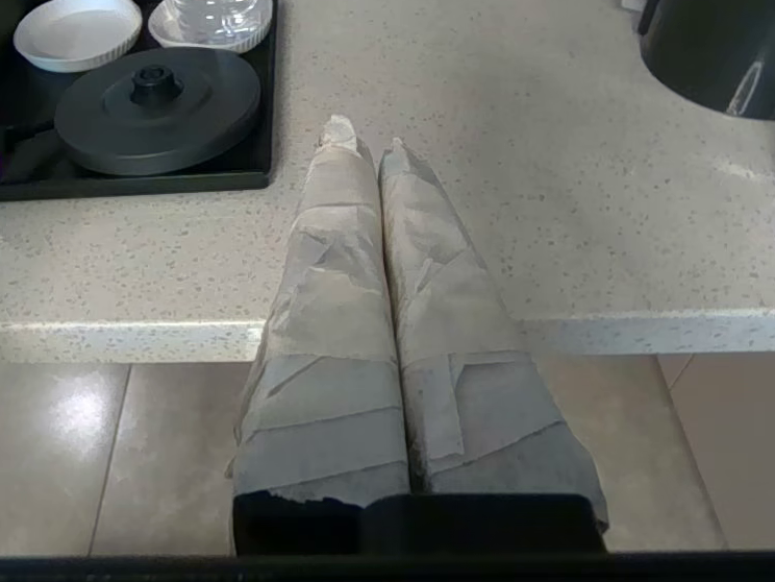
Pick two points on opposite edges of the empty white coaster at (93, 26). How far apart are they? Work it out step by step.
Physical size ~ 9.5 cm
Opposite edges: (18, 52), (141, 11)
Size in the image = sqrt((141 - 18)**2 + (52 - 11)**2) = 130 px
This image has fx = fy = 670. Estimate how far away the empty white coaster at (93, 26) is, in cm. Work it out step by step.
Distance = focal length * physical size / size in the image = 670 * 9.5 / 130 = 49.0 cm
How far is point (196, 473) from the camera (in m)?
1.150
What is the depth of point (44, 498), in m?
1.133
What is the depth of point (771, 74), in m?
0.409
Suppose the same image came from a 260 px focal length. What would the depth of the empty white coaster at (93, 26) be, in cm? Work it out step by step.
Distance = focal length * physical size / size in the image = 260 * 9.5 / 130 = 19.0 cm
